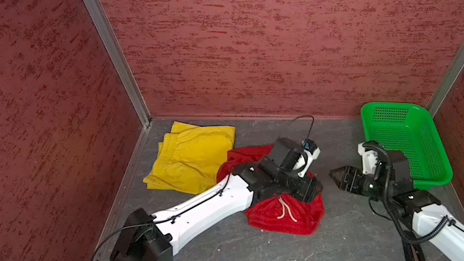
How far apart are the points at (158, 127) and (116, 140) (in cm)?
19.1
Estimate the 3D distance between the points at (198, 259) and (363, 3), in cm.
91.4
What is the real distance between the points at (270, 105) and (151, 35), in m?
0.50
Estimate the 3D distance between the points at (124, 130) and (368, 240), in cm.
95.3
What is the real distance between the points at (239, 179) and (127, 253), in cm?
22.3
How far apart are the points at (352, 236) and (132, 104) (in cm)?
96.8
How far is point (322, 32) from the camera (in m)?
0.98
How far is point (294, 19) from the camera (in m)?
0.92
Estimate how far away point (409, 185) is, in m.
0.66
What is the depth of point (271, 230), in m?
0.91
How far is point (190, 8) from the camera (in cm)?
89.9
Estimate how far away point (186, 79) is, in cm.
112.2
